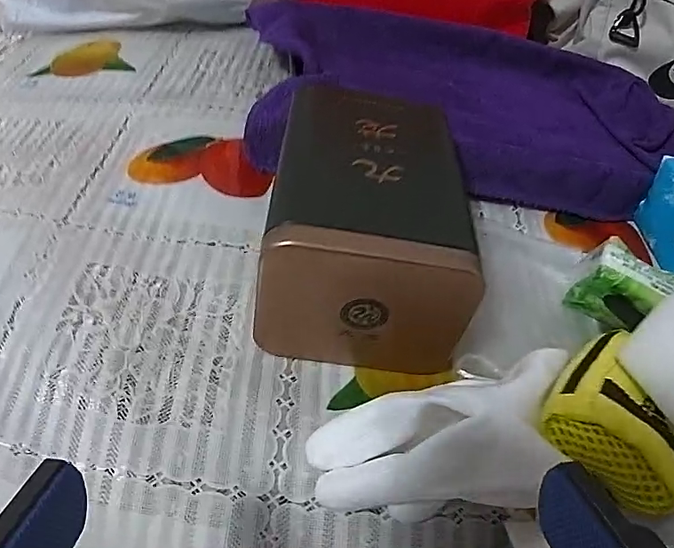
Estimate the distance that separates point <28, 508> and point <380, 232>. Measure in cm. roughly 14.0 cm
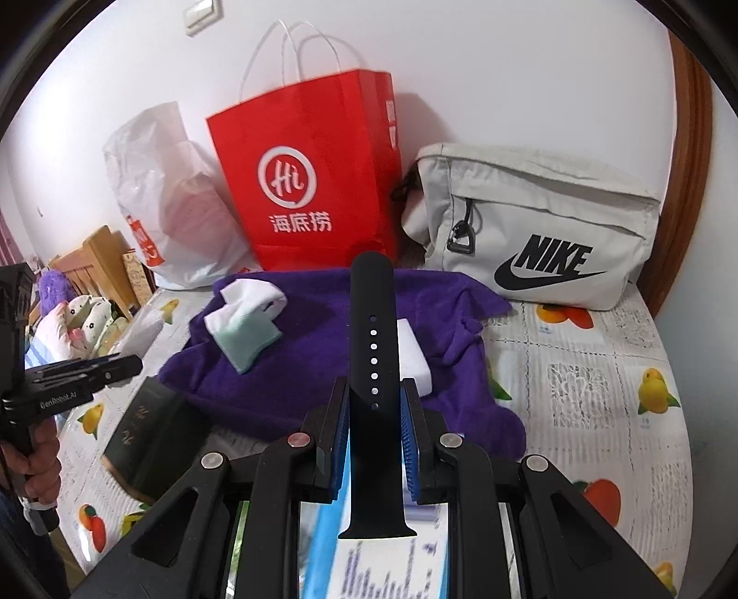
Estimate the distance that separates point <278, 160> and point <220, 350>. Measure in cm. roughly 24.7 cm
